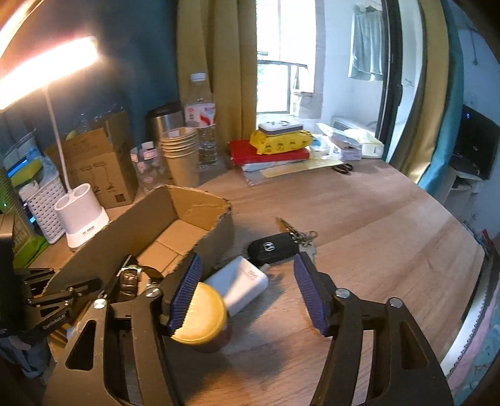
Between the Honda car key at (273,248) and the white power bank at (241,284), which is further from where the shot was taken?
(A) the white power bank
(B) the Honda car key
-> B
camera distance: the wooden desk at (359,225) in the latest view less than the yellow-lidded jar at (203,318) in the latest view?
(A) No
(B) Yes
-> A
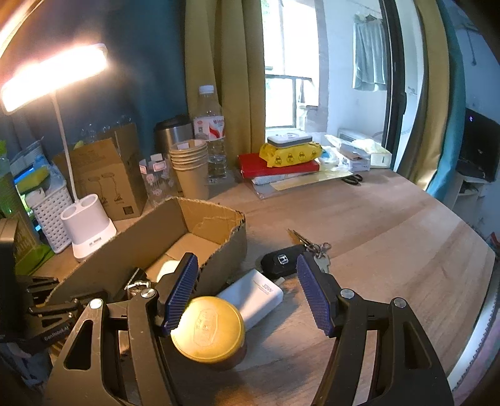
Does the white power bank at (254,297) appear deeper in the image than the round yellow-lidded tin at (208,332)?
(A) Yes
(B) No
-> A
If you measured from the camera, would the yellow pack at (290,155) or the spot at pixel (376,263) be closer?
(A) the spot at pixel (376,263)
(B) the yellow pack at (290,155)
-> A
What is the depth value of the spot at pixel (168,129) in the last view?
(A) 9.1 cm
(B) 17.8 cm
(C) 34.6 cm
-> C
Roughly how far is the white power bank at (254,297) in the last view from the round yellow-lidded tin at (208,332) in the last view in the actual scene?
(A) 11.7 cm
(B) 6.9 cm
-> B
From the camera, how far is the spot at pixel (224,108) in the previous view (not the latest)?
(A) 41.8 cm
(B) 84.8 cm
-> A
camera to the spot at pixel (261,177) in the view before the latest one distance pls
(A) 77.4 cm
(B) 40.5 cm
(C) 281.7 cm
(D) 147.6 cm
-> B
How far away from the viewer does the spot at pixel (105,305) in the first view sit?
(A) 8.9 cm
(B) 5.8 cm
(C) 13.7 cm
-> B
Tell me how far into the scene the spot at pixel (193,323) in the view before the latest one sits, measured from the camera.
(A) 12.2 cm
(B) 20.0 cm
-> A
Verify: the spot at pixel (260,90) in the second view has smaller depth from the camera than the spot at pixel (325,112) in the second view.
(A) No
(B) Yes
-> B
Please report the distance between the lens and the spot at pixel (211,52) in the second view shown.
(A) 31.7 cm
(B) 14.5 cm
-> A
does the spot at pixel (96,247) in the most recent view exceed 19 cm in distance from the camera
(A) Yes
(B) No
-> A
